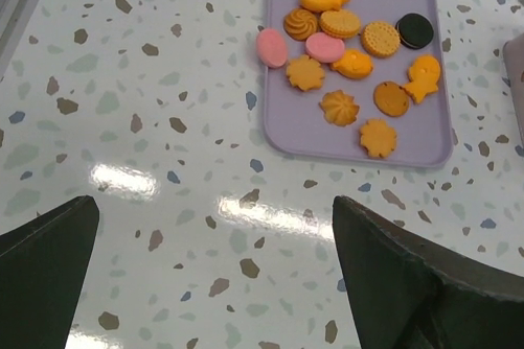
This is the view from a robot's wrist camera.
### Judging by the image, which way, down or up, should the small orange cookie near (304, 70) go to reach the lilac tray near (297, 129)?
down

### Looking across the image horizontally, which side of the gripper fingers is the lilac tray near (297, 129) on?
right

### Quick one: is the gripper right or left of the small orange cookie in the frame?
left

